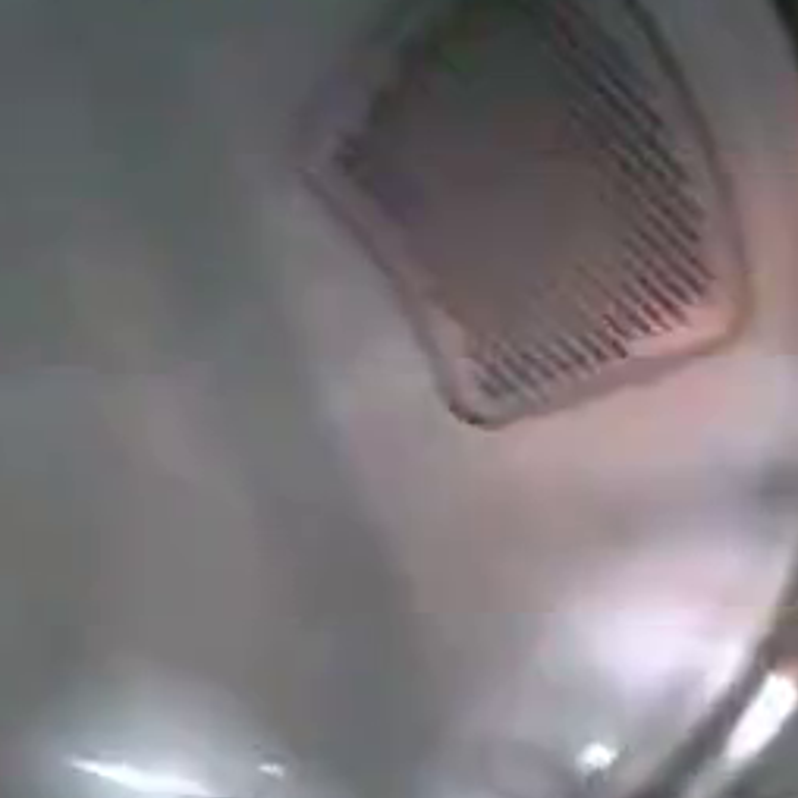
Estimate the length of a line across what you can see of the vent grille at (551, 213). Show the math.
Real size ≈ 20.1 cm
Edges: (420, 3), (650, 371)
Size in the image = √((650 − 420)² + (371 − 3)²) = 434 px
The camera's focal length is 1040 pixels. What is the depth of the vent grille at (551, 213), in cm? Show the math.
Depth = focal length × real size ÷ size in the image = 1040 × 20.1 ÷ 434 = 48.2 cm
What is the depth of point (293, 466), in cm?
51.7
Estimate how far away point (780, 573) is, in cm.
53.3
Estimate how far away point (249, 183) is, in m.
0.473
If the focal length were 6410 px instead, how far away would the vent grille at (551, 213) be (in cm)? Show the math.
Depth = focal length × real size ÷ size in the image = 6410 × 20.1 ÷ 434 = 296.9 cm
